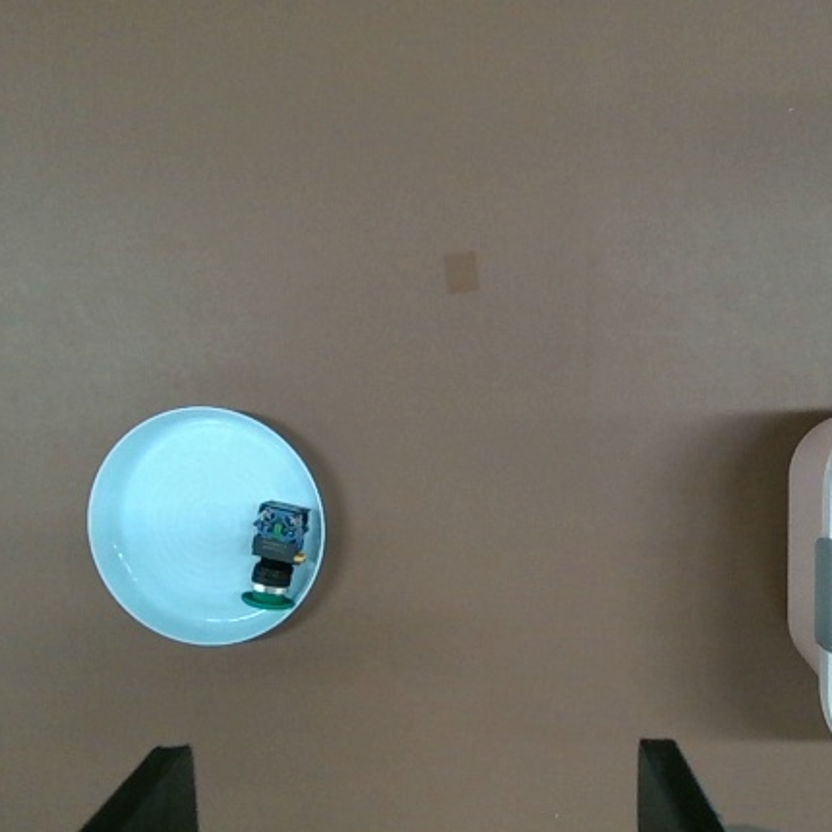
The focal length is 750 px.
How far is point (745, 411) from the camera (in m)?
0.557
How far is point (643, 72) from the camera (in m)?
0.538
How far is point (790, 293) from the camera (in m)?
0.547
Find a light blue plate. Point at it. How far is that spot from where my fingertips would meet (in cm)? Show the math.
Where the fingertips would meet: at (421, 756), depth ≈ 16.4 cm
Light blue plate: at (163, 533), depth ≈ 58.7 cm
Ahead = object depth − fingertip depth = 58.7 − 16.4 = 42.3 cm
Right of the fingertips ≈ -22.9 cm
Down from the fingertips ≈ -1.5 cm
Total distance = √(ahead² + right² + down²) = √(42.3² + (-22.9)² + (-1.5)²) = 48.1 cm
